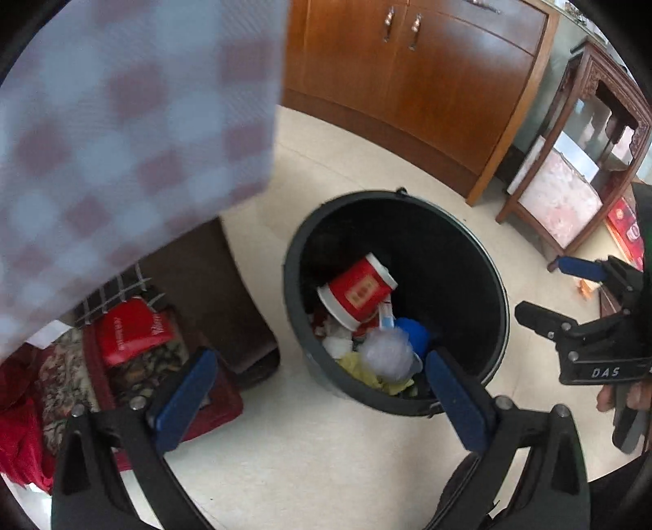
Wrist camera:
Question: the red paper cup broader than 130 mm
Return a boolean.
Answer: False

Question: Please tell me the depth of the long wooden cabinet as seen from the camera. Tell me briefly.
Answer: 507 mm.

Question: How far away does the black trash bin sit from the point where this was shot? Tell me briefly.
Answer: Roughly 210 mm from the viewpoint.

